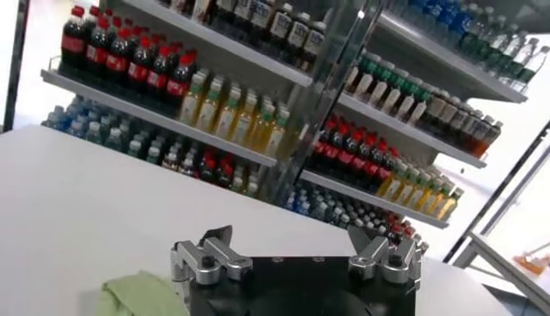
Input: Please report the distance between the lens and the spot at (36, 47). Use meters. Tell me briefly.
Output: Around 1.35m.
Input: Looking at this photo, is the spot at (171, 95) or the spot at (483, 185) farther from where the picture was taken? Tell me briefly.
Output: My answer is the spot at (483, 185).
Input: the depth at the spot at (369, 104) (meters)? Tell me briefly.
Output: Its depth is about 1.21m.
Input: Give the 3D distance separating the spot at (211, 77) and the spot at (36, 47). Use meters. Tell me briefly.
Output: 0.92m
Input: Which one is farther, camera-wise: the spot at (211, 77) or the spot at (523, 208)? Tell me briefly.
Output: My answer is the spot at (523, 208).
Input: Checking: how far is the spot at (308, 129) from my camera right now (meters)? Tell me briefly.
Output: 1.06m or so.
